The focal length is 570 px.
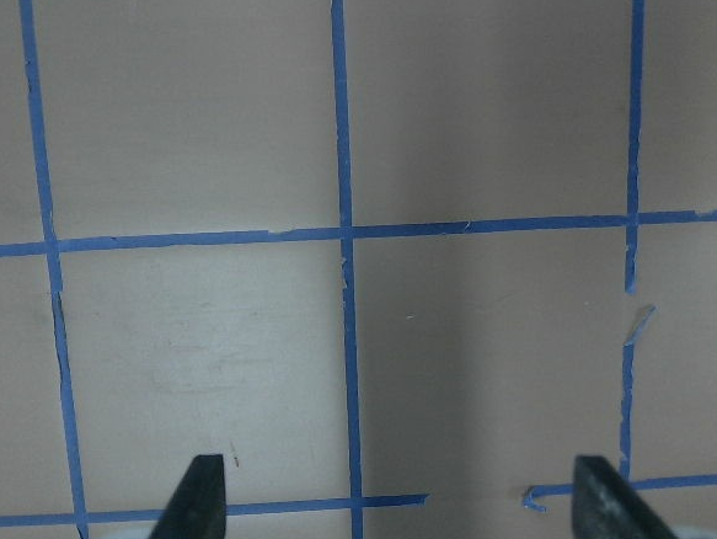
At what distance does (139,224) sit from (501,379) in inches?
13.11

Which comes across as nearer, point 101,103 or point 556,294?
point 101,103

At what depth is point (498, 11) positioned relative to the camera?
0.453 m

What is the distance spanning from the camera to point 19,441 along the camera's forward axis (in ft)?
1.593

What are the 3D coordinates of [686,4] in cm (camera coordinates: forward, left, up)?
(45.9, -26.6, 21.5)

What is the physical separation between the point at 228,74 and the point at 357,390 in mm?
283

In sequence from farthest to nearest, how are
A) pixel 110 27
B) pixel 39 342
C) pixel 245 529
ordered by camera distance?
pixel 245 529, pixel 39 342, pixel 110 27

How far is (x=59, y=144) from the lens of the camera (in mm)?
451

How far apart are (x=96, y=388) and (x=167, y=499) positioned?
0.116 metres

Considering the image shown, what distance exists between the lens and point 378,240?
47.5 centimetres

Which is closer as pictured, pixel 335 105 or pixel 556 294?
pixel 335 105

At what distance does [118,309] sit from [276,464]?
0.623 ft

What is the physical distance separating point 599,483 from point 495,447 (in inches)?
15.64

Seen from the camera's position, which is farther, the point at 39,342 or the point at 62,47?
the point at 39,342

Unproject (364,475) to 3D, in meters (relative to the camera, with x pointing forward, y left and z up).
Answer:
(0.506, -0.005, -0.182)

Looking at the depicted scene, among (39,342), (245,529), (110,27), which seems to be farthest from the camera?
(245,529)

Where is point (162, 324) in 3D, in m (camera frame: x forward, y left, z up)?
(0.477, 0.164, -0.046)

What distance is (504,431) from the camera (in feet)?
1.660

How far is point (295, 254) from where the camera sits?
0.474 meters

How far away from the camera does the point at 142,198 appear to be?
1.510ft

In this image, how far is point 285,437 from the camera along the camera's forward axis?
1.631 ft

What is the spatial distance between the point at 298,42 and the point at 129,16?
132mm

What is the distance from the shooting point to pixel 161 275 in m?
0.470
